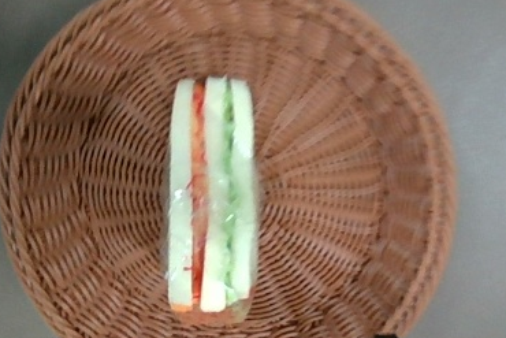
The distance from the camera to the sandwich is 296 millimetres.
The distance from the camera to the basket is 383 millimetres.
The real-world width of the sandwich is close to 51 millimetres.
